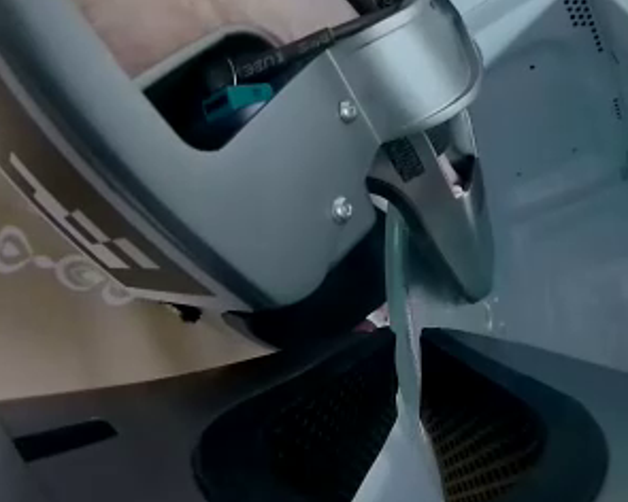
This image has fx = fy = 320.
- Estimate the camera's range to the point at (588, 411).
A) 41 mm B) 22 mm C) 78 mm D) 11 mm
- A
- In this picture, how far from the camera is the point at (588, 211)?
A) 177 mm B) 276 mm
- B
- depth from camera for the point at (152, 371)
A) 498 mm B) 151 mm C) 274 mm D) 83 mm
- B
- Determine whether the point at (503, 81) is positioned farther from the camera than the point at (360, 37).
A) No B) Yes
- B
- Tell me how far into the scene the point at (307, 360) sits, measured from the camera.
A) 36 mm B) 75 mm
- B
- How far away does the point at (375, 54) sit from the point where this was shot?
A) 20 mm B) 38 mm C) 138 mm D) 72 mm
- D
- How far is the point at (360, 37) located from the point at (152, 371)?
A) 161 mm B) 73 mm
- A
